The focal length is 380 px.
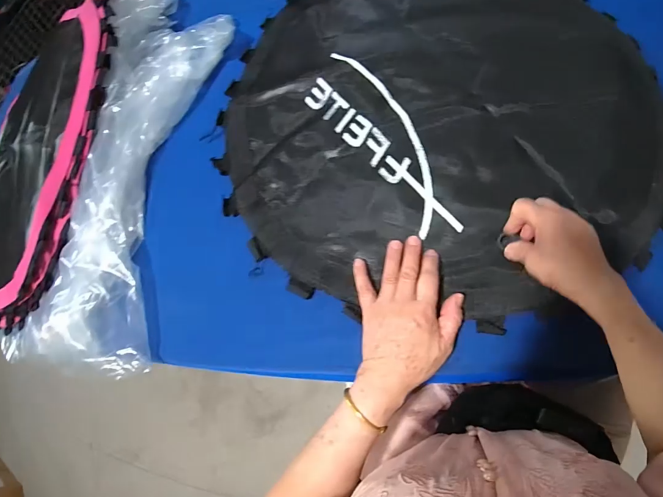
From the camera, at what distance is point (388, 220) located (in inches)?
18.39

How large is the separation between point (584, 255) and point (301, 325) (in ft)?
1.099

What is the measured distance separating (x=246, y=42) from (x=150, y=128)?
0.228m

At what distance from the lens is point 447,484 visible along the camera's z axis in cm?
22.8

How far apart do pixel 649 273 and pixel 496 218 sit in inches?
9.01

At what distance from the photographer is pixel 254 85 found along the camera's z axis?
22.85 inches

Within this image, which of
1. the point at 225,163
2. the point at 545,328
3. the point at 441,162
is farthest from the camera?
the point at 225,163

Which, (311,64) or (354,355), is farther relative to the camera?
(311,64)

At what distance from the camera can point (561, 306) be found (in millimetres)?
376

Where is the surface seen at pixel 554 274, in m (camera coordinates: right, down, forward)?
(0.216, 0.024, 0.321)

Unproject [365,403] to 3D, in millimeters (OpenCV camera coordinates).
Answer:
(30, 163, 376)

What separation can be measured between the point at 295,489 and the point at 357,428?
107 millimetres

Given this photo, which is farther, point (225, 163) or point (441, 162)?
point (225, 163)

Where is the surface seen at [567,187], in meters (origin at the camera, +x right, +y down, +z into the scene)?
(0.311, -0.089, 0.430)

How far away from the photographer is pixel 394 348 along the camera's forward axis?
380 millimetres

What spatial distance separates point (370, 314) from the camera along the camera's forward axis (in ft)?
1.384

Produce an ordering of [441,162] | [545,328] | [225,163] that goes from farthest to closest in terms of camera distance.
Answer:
[225,163], [441,162], [545,328]

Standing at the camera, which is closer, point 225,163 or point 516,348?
point 516,348

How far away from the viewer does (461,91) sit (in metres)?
0.521

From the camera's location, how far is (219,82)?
1.990 feet

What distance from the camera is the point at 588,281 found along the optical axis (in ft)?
0.948

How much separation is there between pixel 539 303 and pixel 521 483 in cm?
23.2

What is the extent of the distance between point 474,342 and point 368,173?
0.838ft
